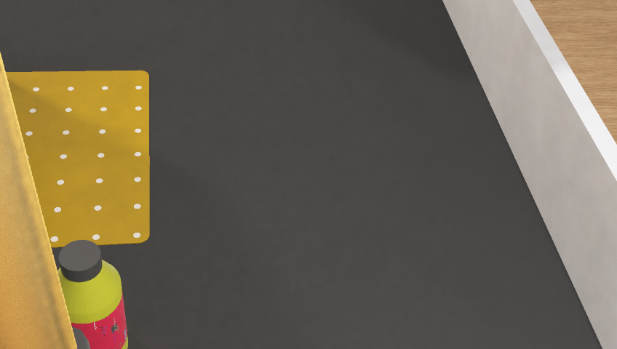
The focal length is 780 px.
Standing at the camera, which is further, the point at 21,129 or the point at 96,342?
the point at 21,129

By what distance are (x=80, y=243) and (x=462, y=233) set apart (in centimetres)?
38.5

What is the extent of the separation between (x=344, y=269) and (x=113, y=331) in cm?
22.8

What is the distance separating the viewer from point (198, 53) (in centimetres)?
96.8

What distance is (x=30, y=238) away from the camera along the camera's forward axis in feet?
1.030

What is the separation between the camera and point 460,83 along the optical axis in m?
0.974

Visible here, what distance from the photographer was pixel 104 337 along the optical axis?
612mm

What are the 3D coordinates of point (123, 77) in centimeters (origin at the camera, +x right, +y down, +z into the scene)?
(-21.7, -11.4, 91.9)

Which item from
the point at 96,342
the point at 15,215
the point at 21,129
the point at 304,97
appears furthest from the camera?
the point at 304,97

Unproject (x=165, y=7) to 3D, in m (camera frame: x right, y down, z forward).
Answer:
(-0.188, -0.220, 1.034)

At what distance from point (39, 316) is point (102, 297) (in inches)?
9.79

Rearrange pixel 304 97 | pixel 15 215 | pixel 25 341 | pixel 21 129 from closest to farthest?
pixel 15 215
pixel 25 341
pixel 21 129
pixel 304 97

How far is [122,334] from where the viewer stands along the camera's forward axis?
63.5cm

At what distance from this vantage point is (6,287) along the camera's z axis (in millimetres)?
320

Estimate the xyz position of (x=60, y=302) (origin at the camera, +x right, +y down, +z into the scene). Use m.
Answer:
(-0.113, 0.059, 0.358)

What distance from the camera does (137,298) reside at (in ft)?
2.290

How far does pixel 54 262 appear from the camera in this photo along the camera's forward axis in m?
0.351

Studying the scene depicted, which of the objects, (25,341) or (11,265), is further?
(25,341)

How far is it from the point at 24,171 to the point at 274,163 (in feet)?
1.789

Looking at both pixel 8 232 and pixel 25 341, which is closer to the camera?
pixel 8 232

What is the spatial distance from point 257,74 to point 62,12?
0.894ft

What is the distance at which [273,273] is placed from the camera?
73.2cm

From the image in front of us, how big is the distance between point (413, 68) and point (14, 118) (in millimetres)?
751
